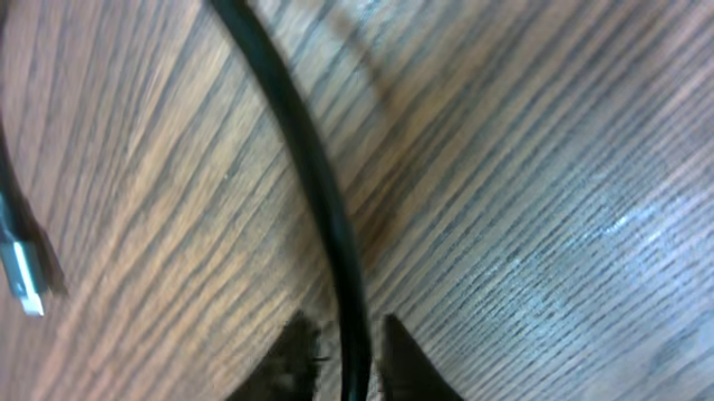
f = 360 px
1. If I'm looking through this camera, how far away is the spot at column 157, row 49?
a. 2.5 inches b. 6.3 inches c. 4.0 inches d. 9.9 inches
c
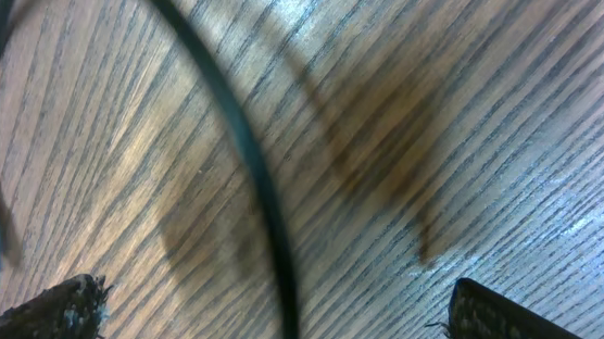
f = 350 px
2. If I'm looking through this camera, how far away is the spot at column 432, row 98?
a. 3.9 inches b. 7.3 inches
a
